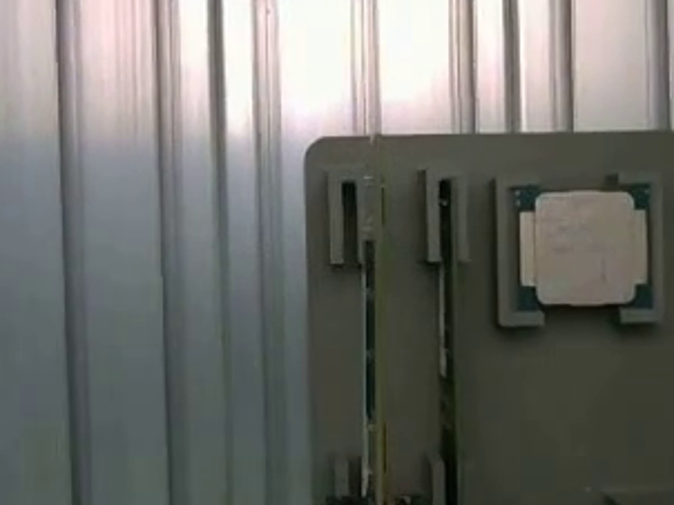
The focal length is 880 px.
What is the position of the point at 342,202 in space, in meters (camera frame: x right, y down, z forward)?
(0.002, -0.019, 0.331)

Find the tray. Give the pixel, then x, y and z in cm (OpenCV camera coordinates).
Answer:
[565,441], at (9.0, 7.4, 34.6)

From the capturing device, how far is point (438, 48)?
13.92 inches

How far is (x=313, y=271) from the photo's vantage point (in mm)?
347

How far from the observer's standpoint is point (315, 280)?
13.66 inches

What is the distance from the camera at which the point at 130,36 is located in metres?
0.352

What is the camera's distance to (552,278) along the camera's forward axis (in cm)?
33.3

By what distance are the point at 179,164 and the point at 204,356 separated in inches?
3.06

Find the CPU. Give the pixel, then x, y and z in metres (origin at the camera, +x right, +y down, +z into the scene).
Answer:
(588,249), at (0.095, -0.001, 0.333)

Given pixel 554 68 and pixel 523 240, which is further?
pixel 554 68

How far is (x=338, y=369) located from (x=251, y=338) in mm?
37

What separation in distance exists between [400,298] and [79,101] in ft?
0.495

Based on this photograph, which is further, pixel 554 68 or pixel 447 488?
pixel 554 68

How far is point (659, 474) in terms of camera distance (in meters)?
0.347

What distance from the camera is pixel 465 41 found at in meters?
0.356

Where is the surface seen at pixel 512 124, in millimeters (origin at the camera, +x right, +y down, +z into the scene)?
(70, -52, 353)

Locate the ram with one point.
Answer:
[443, 342]

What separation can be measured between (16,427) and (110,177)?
0.107 m

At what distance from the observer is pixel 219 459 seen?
0.353 meters
